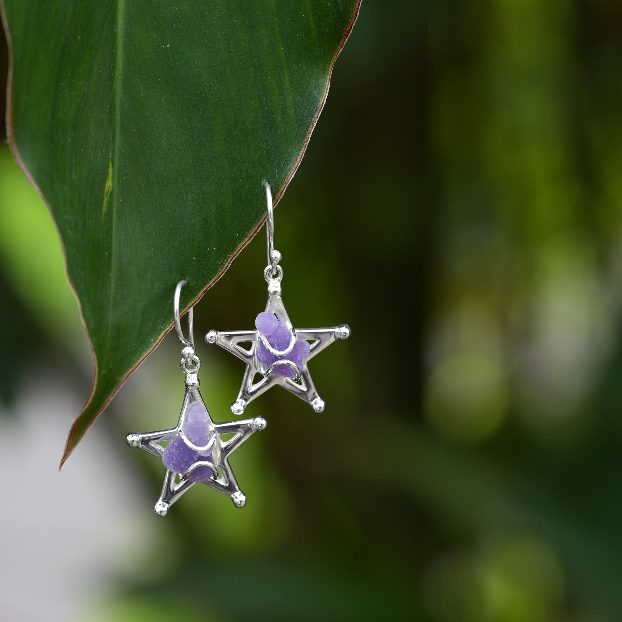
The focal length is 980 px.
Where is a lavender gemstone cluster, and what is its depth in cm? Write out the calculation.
Location: (184, 453)
Opposite edges: (188, 478), (198, 402)
Size in the image = √((198 - 188)² + (478 - 402)²) = 77 px
Actual size ≈ 1.3 cm
Distance = focal length · actual size / size in the image = 980 · 1.3 / 77 = 16.5 cm
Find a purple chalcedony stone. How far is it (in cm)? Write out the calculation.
Location: (280, 344)
Opposite edges: (259, 314), (301, 371)
Size in the image = √((301 - 259)² + (371 - 314)²) = 71 px
Actual size ≈ 1.2 cm
Distance = focal length · actual size / size in the image = 980 · 1.2 / 71 = 16.6 cm
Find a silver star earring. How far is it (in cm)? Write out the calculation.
Location: (276, 341)
Opposite edges: (267, 182), (278, 383)
Size in the image = √((278 - 267)² + (383 - 182)²) = 201 px
Actual size ≈ 3.5 cm
Distance = focal length · actual size / size in the image = 980 · 3.5 / 201 = 17.1 cm
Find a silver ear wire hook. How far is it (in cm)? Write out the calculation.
Location: (271, 232)
Opposite edges: (267, 181), (274, 274)
Size in the image = √((274 - 267)² + (274 - 181)²) = 93 px
Actual size ≈ 1.6 cm
Distance = focal length · actual size / size in the image = 980 · 1.6 / 93 = 16.9 cm
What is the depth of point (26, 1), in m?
0.137
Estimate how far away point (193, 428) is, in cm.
16.6
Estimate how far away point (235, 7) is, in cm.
14.8
